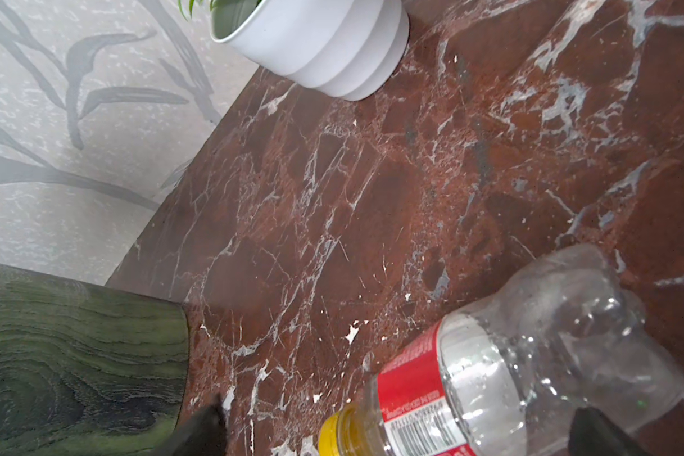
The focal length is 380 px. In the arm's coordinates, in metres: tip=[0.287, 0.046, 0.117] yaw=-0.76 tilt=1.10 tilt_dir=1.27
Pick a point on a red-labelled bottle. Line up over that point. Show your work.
Red-labelled bottle: pixel (480, 393)
Where the gripper would land: (488, 418)
Gap right in the picture ~ -0.001 m
Gap up in the picture ~ 0.007 m
Picture right, in the arm's axes = (cos(yaw), sin(yaw)) = (cos(-0.76), sin(-0.76)) = (0.725, -0.689)
Picture up, in the arm's axes = (-sin(yaw), cos(yaw)) = (0.689, 0.725)
Move = gap right * picture right + gap up * picture up = -0.001 * (0.725, -0.689) + 0.007 * (0.689, 0.725) = (0.004, 0.006) m
New position = tip + move = (0.287, 0.046) + (0.004, 0.006) = (0.291, 0.052) m
Distance to move = sqrt(0.004**2 + 0.006**2) = 0.007 m
Already lined up (within 0.02 m)? 0.007 < 0.02, so yes
